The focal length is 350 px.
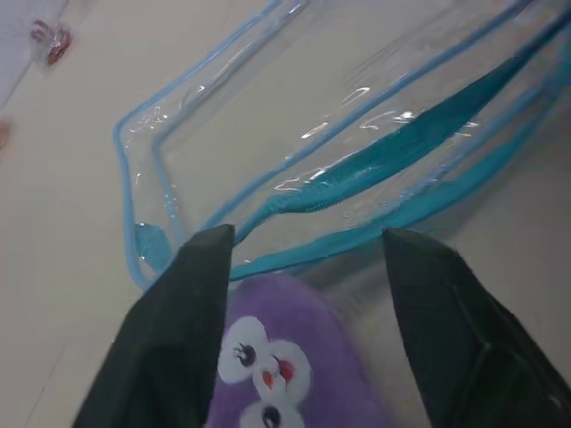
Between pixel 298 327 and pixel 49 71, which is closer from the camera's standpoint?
pixel 298 327

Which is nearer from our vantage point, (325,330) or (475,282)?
(475,282)

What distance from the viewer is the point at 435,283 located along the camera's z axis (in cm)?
7.1

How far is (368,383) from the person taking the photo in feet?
0.36

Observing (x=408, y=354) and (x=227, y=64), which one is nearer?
(x=408, y=354)

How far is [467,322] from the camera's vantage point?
0.206 ft

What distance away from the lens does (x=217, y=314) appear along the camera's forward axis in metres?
0.08

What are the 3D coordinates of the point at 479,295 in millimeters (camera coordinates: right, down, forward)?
(37, 15, 66)

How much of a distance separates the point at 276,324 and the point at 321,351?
1.7 centimetres

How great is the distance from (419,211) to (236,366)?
0.08 m

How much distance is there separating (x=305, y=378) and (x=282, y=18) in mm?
197

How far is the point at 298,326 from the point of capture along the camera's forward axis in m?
0.12

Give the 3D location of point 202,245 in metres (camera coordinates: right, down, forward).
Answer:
(-0.019, 0.007, 0.082)

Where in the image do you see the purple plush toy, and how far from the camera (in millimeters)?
[285,357], 112 millimeters

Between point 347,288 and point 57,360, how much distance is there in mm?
174

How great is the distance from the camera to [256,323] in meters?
0.12

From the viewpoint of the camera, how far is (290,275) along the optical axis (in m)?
0.13

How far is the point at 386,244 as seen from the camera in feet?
0.32
